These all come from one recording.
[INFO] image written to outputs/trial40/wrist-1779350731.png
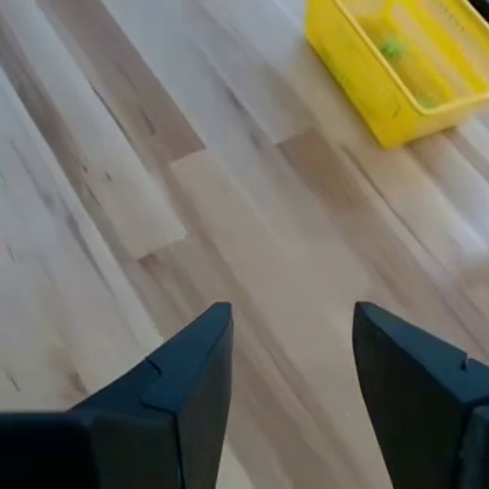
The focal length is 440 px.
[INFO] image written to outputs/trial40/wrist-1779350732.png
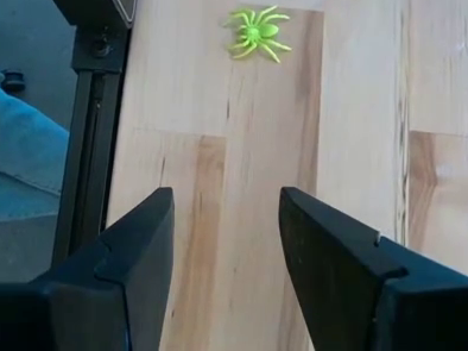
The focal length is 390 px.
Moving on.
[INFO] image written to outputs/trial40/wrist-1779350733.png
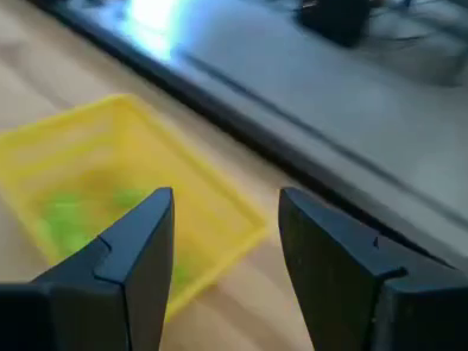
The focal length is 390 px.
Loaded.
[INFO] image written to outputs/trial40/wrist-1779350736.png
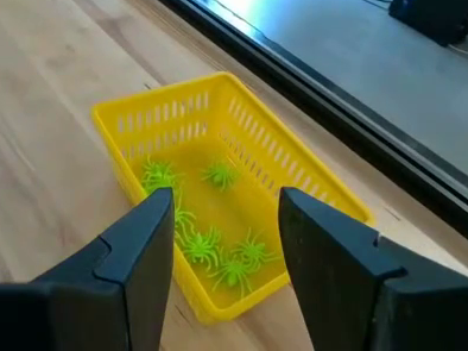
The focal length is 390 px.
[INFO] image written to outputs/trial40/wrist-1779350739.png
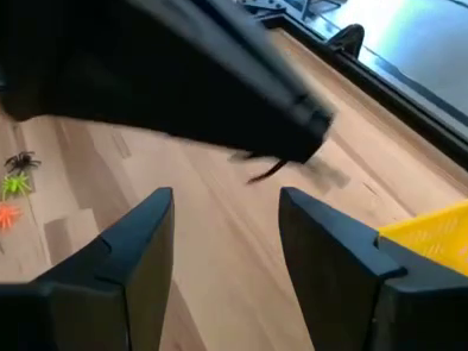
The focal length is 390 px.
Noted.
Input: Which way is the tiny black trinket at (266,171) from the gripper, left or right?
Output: Right.
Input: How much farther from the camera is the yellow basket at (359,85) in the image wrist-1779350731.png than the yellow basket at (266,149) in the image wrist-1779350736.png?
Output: 46 millimetres.
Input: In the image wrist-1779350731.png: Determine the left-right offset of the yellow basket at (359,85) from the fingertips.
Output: Right by 61 millimetres.
